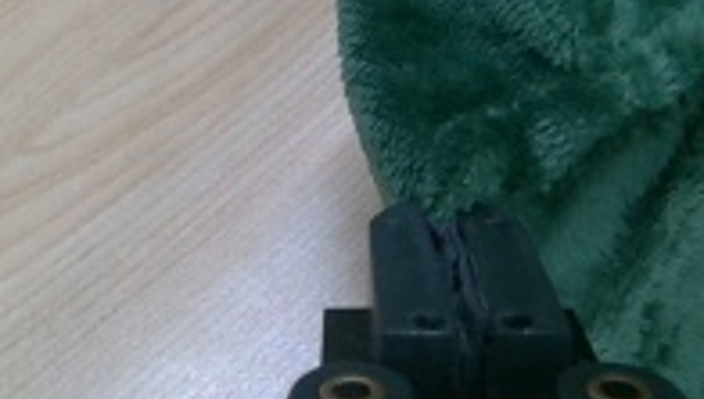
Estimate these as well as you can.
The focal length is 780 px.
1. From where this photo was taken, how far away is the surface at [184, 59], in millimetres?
205
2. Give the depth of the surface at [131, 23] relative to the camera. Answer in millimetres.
208
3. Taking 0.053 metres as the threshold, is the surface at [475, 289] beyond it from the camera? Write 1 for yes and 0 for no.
1
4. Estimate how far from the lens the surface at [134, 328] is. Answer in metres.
0.180
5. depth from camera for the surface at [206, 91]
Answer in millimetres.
202
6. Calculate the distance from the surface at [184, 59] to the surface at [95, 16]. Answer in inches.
1.1
